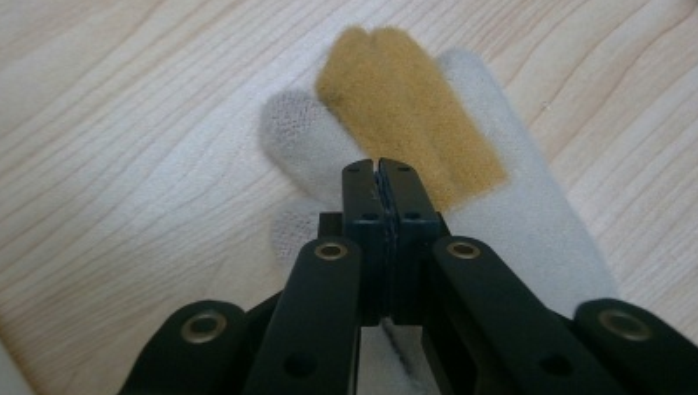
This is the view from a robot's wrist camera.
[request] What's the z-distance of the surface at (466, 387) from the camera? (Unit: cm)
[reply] It's about 6.6 cm away.
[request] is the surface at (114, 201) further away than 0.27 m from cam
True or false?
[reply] false
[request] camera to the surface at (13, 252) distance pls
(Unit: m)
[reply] 0.116 m.
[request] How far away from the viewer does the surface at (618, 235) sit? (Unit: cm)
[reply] 12.8 cm from the camera.
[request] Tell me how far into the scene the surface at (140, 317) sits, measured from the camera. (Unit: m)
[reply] It's roughly 0.115 m from the lens.
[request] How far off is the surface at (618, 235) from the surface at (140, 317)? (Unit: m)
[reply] Roughly 0.158 m in a straight line.
